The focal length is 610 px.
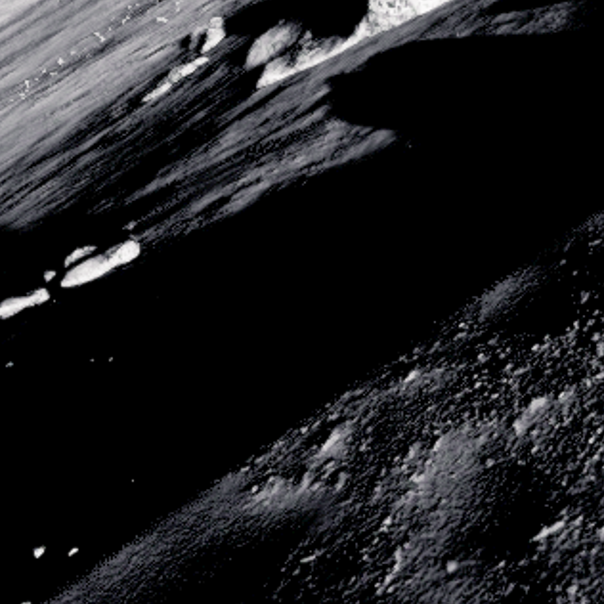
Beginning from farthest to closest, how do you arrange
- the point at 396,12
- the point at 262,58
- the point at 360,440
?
the point at 262,58 → the point at 396,12 → the point at 360,440

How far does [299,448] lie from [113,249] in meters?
6.63

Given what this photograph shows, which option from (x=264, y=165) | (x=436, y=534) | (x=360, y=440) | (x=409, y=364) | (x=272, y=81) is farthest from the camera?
(x=272, y=81)

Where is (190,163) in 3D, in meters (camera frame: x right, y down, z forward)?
(-2.50, -3.17, 13.52)

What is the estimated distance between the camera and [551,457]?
8.78 ft

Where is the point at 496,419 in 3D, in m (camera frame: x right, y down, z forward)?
(0.93, 0.54, 2.97)

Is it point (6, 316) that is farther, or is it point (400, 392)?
point (6, 316)

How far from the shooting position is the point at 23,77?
44.2 m

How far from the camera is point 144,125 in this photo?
20137 millimetres

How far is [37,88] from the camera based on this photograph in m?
38.1

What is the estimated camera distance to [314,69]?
14.4m

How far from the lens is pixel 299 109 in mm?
12473

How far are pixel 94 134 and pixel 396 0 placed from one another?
13.7 m

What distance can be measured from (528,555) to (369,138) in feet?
25.2

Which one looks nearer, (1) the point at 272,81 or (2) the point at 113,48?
(1) the point at 272,81

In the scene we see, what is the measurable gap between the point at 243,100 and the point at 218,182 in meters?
5.91

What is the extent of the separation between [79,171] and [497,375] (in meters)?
18.9

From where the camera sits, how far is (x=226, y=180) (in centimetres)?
1049

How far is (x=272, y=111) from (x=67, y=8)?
6755 cm

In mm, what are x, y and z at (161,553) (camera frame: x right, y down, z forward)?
(-672, 1186, 3108)

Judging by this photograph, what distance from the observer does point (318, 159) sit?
950 centimetres

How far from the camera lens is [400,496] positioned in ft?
9.27
